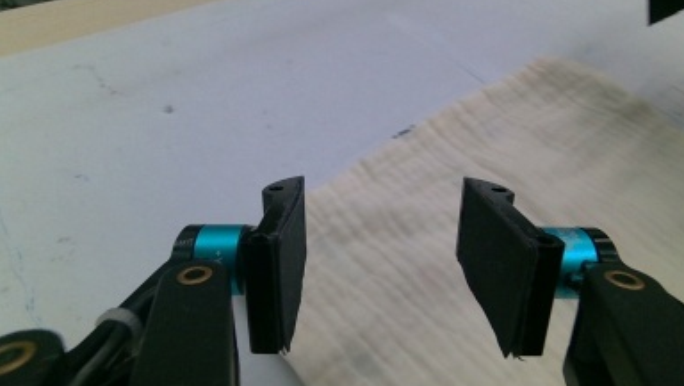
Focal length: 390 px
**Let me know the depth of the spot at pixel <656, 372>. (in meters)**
roughly 0.050 meters

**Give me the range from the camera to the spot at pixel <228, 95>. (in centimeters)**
roughly 23.3 centimeters

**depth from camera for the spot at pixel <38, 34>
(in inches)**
roughly 9.9 inches

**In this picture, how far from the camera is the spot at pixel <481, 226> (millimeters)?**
roughly 91 millimeters

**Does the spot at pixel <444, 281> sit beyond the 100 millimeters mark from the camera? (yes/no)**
yes

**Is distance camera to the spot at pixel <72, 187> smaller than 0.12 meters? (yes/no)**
no

